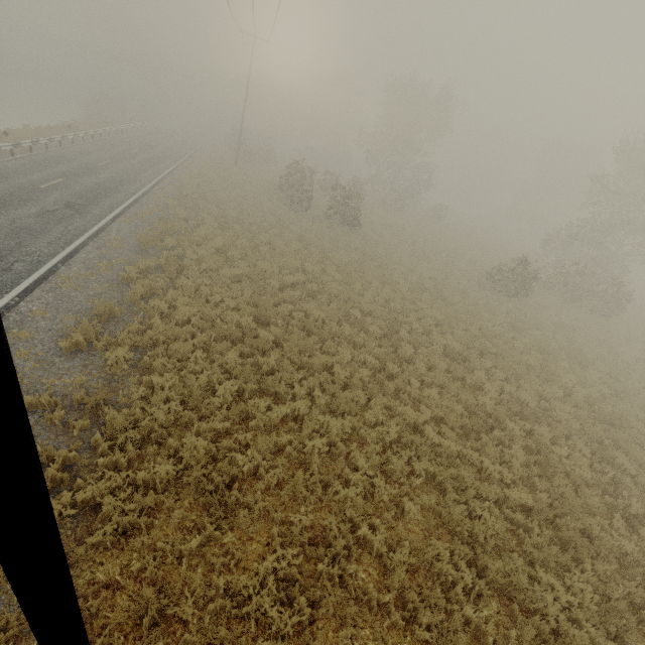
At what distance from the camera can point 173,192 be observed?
2220 cm

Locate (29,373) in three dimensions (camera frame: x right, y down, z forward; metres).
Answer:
(-6.64, 1.15, 7.32)

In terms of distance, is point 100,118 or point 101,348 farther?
point 100,118

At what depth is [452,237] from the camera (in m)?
34.4

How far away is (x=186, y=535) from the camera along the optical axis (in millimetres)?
5629

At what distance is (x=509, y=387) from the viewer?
11.4 metres

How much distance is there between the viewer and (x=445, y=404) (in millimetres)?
9891

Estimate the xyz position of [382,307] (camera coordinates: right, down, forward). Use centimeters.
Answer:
(274, -67, 1472)

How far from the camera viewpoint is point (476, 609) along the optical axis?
5828 millimetres

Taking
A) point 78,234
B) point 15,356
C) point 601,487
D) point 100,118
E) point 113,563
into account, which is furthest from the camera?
point 100,118

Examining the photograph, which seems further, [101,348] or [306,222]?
[306,222]

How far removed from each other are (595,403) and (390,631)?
1207 centimetres

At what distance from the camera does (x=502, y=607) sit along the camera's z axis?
5969mm

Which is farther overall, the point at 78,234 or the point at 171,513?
the point at 78,234

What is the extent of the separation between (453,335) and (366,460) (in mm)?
9215

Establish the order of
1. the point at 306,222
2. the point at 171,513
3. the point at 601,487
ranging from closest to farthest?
the point at 171,513
the point at 601,487
the point at 306,222

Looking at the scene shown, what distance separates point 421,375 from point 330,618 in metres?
7.40

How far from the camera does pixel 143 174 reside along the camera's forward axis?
23.3m

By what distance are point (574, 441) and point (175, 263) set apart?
15.4 meters

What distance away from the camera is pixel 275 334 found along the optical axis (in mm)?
10938

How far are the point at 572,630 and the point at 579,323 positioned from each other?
1906 centimetres
